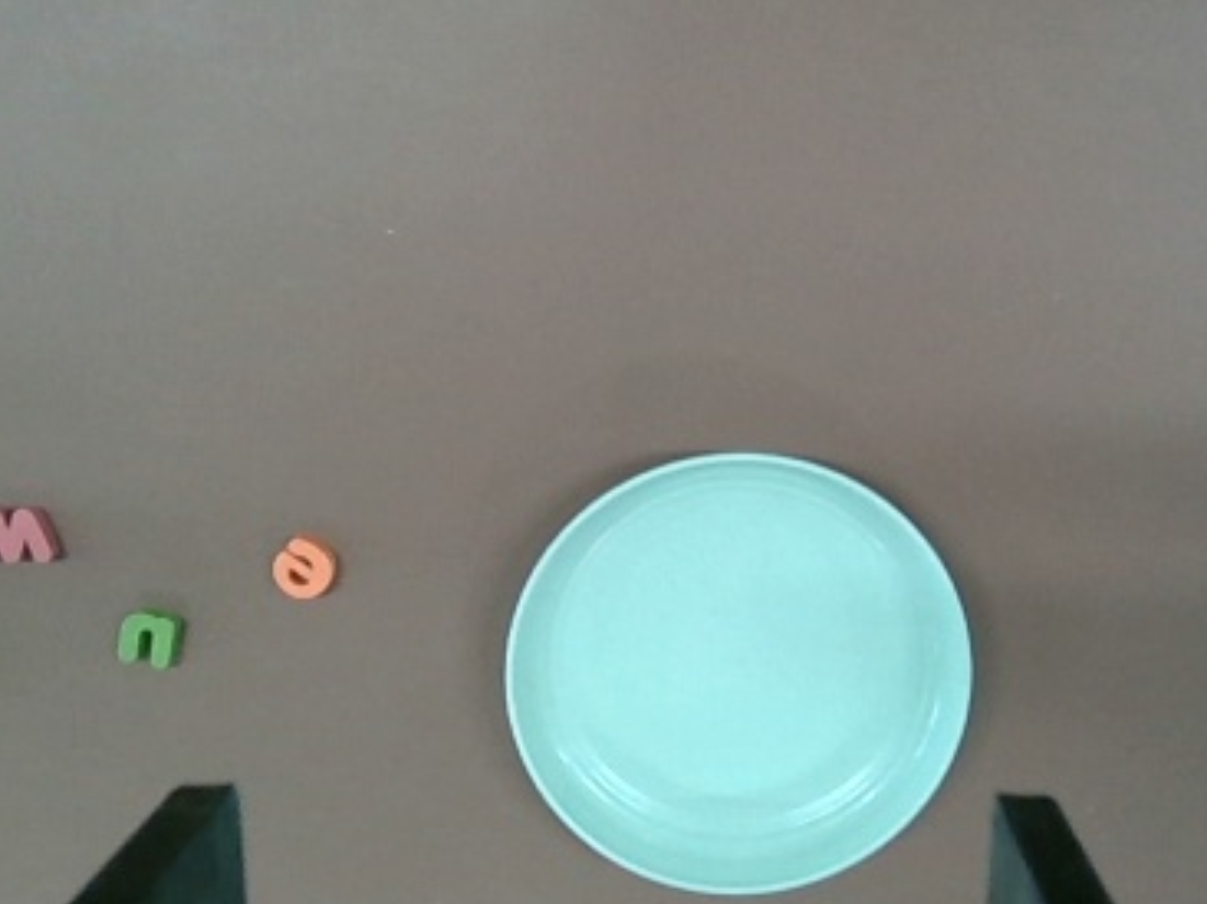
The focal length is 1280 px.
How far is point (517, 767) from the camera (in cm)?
57.5
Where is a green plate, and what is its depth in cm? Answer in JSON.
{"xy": [738, 675], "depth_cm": 56.2}
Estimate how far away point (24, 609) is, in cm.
56.4
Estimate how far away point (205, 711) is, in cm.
57.1
